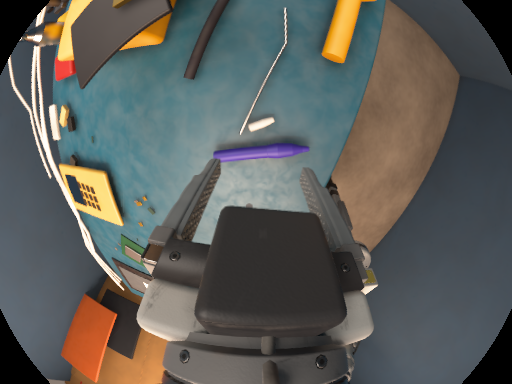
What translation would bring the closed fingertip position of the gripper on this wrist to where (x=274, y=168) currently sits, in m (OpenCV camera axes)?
(0.036, -0.030, 0.204)

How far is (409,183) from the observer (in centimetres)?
118.3

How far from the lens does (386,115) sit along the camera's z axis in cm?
89.4

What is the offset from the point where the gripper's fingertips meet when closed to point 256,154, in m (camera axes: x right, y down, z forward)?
(-0.004, -0.051, 0.159)

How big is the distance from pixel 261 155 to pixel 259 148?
0.047 ft

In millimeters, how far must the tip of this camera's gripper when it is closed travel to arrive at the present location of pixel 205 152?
231

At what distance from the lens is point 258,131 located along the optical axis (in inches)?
12.87

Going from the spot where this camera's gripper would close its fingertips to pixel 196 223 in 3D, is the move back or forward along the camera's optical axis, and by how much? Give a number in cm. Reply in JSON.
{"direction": "back", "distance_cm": 6.6}

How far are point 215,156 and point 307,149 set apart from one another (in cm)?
18.6

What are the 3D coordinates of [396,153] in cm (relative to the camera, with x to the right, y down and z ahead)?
(116.7, -32.0, 104.3)

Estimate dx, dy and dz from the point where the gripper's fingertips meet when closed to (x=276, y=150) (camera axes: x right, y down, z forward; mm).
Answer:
(34, -58, 150)

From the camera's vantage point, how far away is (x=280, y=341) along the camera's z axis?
29 millimetres

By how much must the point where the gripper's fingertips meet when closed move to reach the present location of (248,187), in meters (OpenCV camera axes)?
(-0.023, 0.011, 0.234)

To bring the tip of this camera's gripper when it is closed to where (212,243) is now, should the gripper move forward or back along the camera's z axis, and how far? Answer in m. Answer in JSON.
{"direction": "back", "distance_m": 0.128}

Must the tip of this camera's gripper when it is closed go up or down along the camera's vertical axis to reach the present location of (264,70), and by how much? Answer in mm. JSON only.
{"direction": "up", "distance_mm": 204}

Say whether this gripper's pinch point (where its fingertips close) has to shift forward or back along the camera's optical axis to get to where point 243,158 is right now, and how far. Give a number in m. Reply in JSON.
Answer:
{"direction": "forward", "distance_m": 0.166}

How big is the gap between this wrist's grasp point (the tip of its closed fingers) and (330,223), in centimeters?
9.2

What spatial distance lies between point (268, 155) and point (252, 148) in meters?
0.034

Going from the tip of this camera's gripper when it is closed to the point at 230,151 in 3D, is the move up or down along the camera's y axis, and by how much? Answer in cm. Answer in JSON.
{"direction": "up", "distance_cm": 5.9}

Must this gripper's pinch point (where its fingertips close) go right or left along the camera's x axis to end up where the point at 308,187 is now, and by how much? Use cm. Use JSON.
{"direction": "right", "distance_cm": 3.9}
